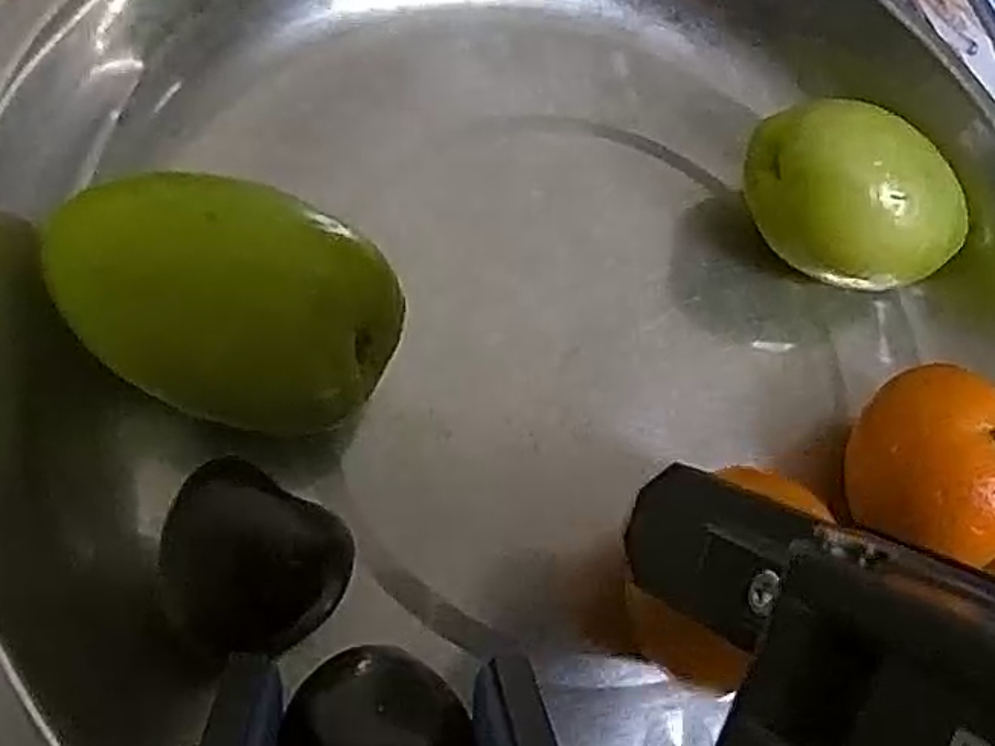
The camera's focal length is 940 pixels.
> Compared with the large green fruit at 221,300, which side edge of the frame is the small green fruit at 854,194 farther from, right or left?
left
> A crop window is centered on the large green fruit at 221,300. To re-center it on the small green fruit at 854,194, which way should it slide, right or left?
right
